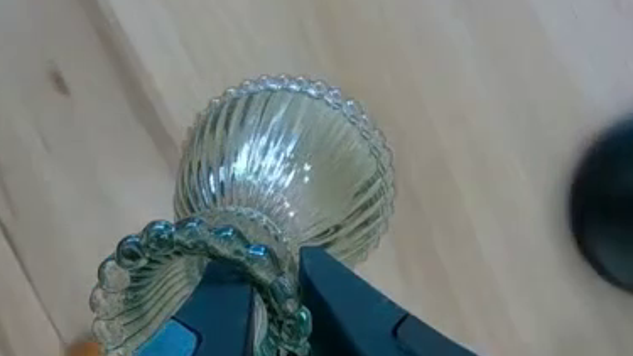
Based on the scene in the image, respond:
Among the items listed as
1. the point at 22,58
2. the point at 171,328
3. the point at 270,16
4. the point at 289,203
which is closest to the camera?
the point at 171,328

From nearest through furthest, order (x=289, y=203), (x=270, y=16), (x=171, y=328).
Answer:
1. (x=171, y=328)
2. (x=289, y=203)
3. (x=270, y=16)

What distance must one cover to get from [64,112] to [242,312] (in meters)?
0.32

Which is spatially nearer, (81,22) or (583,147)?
(583,147)

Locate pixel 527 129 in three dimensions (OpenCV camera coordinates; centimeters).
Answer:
(7.4, -1.7, 21.0)

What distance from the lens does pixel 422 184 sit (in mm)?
209

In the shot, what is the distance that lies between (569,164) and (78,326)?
303mm

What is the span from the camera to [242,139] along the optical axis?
5.98 inches

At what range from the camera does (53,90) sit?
0.34 metres

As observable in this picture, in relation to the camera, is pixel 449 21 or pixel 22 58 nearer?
pixel 449 21

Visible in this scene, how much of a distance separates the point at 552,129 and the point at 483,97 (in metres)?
0.03

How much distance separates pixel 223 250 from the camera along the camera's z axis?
0.10m

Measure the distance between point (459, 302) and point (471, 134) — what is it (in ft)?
0.20

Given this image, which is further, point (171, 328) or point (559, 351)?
point (559, 351)

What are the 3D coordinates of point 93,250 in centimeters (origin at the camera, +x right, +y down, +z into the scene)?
(-14.8, 4.8, 34.7)

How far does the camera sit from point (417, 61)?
20.7 cm

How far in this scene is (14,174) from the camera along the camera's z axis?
0.34m

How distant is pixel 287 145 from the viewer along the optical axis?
0.15m

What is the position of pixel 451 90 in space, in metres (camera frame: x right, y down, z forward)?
(0.048, -0.032, 0.208)

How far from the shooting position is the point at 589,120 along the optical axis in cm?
21.1

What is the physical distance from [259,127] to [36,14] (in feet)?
0.87

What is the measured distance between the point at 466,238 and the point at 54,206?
26.4 cm

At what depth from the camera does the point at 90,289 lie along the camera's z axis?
34.8 cm
